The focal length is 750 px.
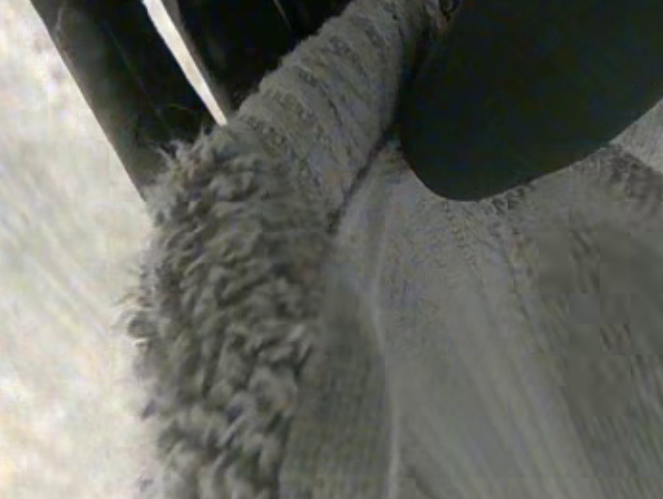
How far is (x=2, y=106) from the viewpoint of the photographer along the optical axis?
641mm

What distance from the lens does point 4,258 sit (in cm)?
62.9

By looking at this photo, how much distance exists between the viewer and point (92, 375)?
2.133 feet

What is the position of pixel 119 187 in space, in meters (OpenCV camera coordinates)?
(-0.186, -0.056, 0.680)

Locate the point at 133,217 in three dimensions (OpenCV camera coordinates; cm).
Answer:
(-17.5, -2.9, 68.1)

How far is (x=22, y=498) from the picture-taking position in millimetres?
615

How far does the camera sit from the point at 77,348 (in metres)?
0.647

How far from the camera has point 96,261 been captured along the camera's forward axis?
2.173 ft

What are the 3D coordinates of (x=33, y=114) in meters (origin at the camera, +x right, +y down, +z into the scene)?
(-0.252, -0.116, 0.652)

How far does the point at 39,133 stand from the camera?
2.140ft

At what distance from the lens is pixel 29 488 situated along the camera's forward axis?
2.029ft

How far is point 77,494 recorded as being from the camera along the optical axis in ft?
2.081
